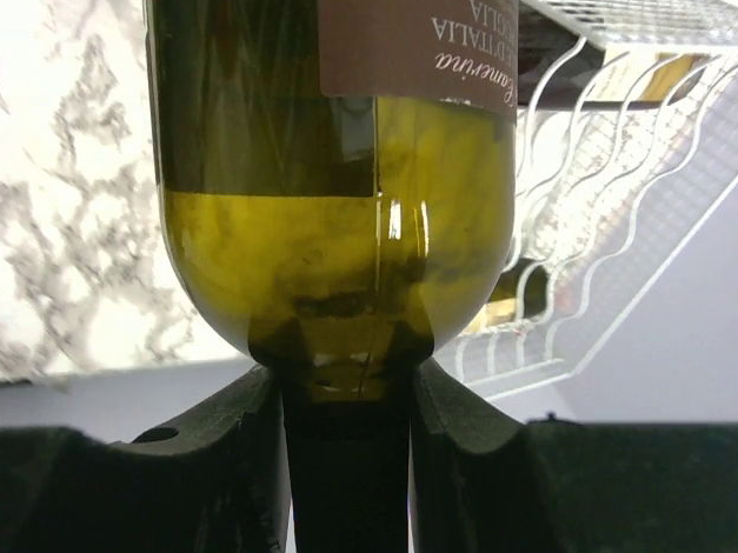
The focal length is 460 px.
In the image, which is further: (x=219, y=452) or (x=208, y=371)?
(x=208, y=371)

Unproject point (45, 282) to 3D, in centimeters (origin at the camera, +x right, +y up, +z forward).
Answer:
(-26.6, -0.5, 37.6)

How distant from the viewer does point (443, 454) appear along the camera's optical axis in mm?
59

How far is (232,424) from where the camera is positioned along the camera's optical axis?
75 millimetres

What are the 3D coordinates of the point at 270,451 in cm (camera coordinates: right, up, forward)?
(-2.0, -3.4, 9.1)

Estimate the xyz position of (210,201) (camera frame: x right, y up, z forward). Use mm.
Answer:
(-28, 13, 83)

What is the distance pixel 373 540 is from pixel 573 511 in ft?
0.297

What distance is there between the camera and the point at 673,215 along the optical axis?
422mm

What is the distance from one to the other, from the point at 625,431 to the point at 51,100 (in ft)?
1.156

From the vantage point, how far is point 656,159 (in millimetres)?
556

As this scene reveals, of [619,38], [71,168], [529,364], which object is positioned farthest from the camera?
[529,364]

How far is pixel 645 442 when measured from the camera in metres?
0.032

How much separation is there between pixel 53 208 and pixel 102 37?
0.437ft

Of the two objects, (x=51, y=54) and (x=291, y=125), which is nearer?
(x=291, y=125)

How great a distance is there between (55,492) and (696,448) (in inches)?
1.91

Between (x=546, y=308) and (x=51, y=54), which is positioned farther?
(x=546, y=308)

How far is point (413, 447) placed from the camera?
9.9cm

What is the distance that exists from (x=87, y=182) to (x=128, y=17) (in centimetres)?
12.1

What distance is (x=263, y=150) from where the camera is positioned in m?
0.078

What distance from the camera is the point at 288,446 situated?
0.349ft

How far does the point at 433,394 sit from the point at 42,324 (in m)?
0.435

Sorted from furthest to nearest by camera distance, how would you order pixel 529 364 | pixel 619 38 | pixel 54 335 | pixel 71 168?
pixel 529 364 → pixel 54 335 → pixel 71 168 → pixel 619 38

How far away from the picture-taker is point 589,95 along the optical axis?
0.330 meters
